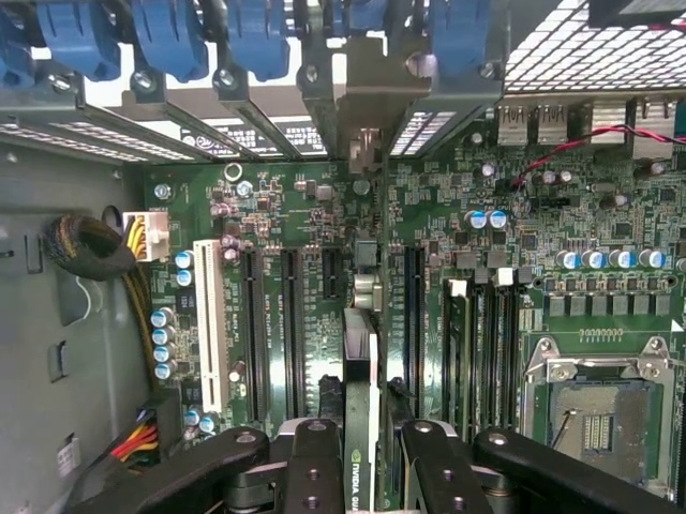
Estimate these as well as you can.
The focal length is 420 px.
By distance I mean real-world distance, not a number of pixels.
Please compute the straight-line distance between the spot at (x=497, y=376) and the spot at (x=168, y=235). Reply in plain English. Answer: Measured point to point, the spot at (x=497, y=376) and the spot at (x=168, y=235) are 183 mm apart.
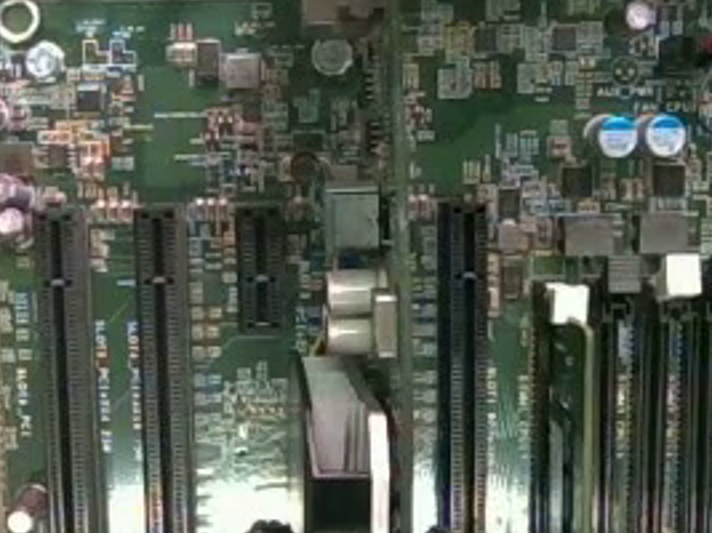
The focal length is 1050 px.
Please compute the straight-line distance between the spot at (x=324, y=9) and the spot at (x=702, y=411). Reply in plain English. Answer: Measured point to point, the spot at (x=324, y=9) and the spot at (x=702, y=411) are 114 mm apart.
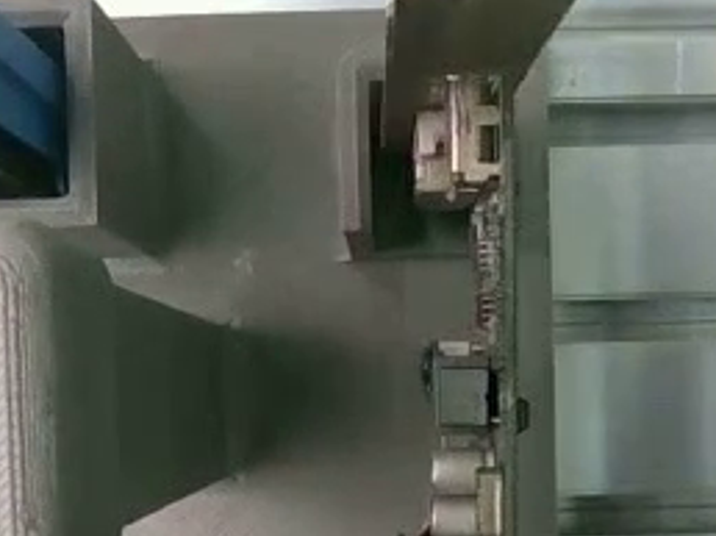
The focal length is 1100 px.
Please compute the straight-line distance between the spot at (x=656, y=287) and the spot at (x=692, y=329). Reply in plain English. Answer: Measured point to point, the spot at (x=656, y=287) and the spot at (x=692, y=329) are 11 mm apart.
